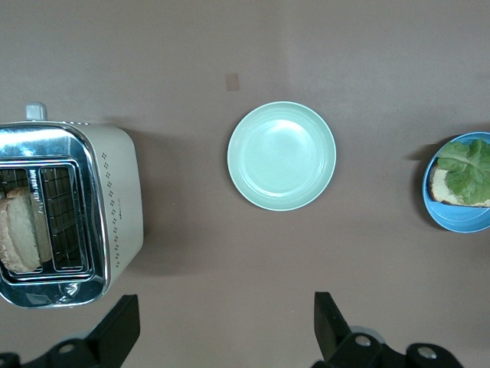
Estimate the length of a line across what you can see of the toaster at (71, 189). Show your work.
Physical size ≈ 25.0 cm
Endpoints: (71, 122), (71, 306)
Size in the image = 306 - 122 = 184 px
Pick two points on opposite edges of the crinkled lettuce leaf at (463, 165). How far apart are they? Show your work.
Physical size ≈ 11.1 cm
Endpoints: (463, 143), (463, 200)
Size in the image = 200 - 143 = 57 px
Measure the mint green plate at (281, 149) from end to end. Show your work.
Physical size ≈ 20.0 cm
Endpoints: (281, 101), (281, 210)
Size in the image = 210 - 101 = 109 px
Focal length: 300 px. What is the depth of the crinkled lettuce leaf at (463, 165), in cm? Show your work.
Distance = focal length × physical size / size in the image = 300 × 11.1 / 57 = 58.4 cm
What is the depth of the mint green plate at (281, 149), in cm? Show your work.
Distance = focal length × physical size / size in the image = 300 × 20.0 / 109 = 55.0 cm
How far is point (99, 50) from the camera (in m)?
0.514
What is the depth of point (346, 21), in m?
0.529
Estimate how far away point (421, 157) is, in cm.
58.1
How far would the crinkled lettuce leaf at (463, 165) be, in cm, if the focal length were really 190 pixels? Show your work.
Distance = focal length × physical size / size in the image = 190 × 11.1 / 57 = 37.0 cm
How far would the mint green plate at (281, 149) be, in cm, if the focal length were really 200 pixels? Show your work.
Distance = focal length × physical size / size in the image = 200 × 20.0 / 109 = 36.7 cm
